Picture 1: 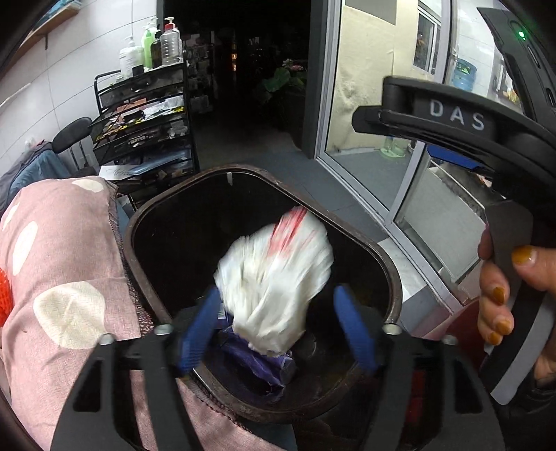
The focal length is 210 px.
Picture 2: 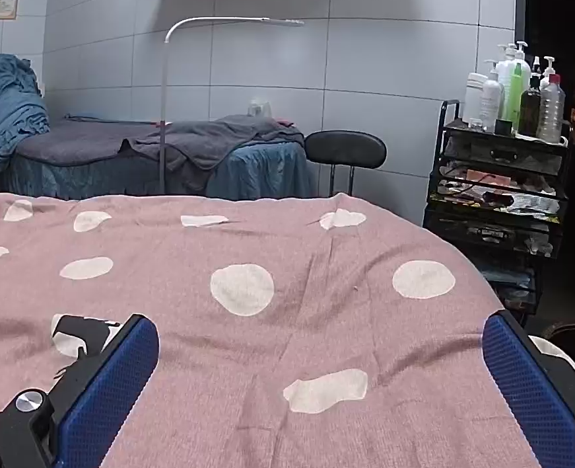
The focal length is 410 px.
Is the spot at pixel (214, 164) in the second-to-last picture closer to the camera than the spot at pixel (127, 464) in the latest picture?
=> No.
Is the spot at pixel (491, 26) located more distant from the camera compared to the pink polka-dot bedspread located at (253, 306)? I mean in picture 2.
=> Yes.
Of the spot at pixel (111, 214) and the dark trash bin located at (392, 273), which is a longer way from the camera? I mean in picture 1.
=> The spot at pixel (111, 214).
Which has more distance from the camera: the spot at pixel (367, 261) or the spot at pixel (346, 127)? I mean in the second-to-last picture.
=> The spot at pixel (346, 127).
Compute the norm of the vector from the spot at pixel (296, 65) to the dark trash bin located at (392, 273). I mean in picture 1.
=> 237.6 cm.
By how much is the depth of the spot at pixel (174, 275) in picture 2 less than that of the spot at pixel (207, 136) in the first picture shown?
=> 157.4 cm.
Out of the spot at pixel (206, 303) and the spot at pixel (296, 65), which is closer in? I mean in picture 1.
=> The spot at pixel (206, 303).
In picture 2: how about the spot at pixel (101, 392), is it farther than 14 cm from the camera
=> No.
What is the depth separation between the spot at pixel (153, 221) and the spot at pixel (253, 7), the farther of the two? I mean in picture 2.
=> 102.6 cm.
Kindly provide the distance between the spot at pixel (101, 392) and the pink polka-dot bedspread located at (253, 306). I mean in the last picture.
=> 33.4 cm.
